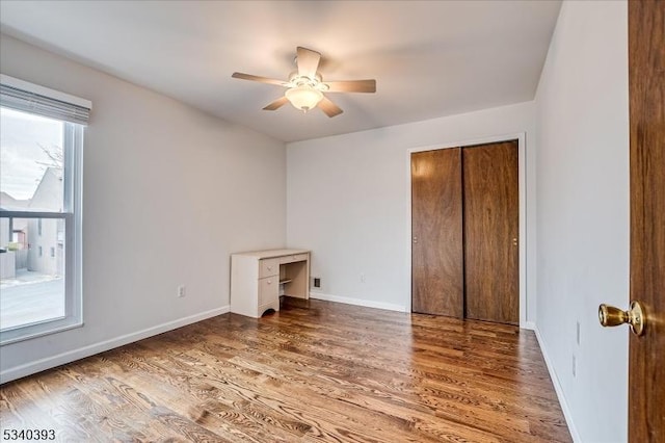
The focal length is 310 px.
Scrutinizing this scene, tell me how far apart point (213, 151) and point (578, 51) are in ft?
11.1

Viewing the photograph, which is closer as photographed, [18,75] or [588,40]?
[588,40]

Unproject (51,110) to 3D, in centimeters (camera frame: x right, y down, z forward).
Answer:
(-208, -82, 231)

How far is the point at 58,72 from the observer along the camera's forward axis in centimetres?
239

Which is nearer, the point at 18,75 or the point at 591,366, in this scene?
the point at 591,366

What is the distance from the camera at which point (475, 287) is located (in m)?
3.54

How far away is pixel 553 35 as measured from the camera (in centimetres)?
209

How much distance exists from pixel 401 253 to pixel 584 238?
2.58m

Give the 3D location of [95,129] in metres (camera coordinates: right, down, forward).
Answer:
(-1.98, -0.77, 2.60)

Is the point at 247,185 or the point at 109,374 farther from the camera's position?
the point at 247,185

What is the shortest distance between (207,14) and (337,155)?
8.83ft

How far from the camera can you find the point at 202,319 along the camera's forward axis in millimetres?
3512

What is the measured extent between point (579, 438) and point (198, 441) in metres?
1.85

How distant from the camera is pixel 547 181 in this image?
248 centimetres

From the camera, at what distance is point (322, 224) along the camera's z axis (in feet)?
15.0

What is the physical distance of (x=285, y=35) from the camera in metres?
2.13

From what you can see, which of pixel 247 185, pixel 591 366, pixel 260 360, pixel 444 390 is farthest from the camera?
pixel 247 185

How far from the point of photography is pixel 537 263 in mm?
3123

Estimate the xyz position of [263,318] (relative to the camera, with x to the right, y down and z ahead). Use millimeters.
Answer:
(-798, 1123, 3600)

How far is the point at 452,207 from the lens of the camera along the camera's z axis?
3641 millimetres

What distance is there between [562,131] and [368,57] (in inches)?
55.9

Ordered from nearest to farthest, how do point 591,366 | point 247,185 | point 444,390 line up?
point 591,366
point 444,390
point 247,185

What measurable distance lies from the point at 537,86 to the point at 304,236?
3.31m
